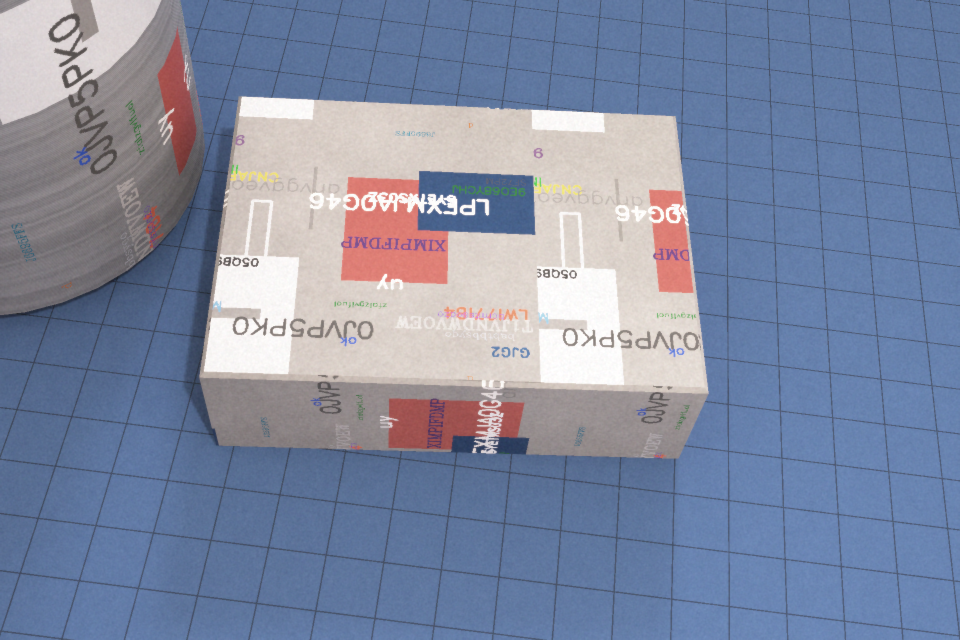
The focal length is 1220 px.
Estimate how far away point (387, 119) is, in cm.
24.0
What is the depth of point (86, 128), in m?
0.21
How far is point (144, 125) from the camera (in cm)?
22.1
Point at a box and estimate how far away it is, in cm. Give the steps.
Pixel: (453, 282)
Opposite edges: (214, 270), (695, 285)
Apparent size = sqrt((695 - 214)**2 + (285 - 270)**2) = 481 px
Actual size ~ 8.7 cm
Depth = focal length * actual size / apparent size = 1220 * 8.7 / 481 = 22.1 cm
